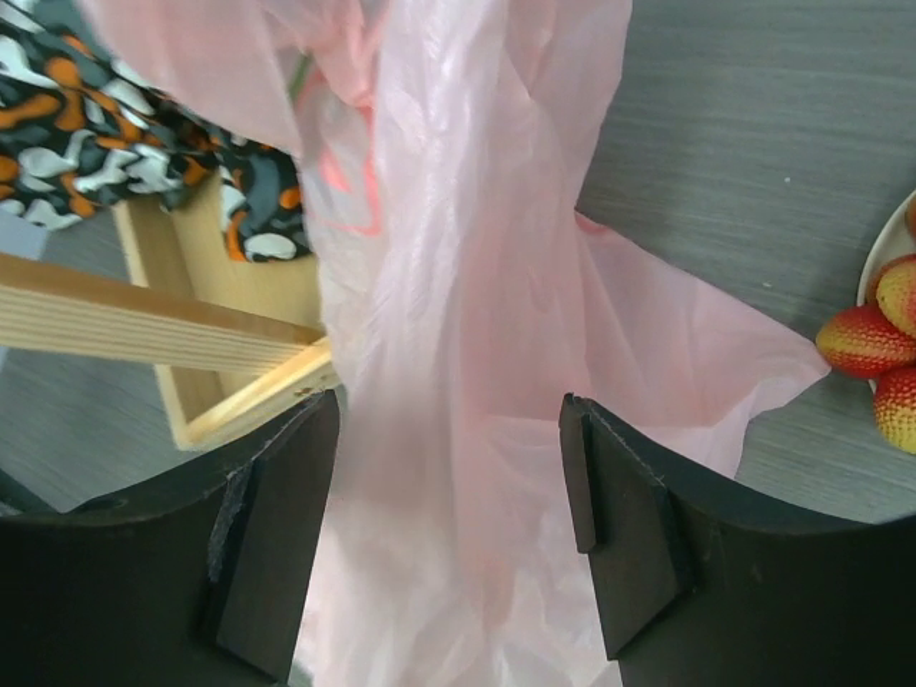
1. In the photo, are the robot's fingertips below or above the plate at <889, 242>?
Below
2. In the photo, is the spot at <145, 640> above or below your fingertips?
Below
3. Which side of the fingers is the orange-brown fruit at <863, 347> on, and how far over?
Right by 189 mm
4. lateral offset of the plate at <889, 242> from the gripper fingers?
Right by 228 mm
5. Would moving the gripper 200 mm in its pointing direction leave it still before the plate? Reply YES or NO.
NO
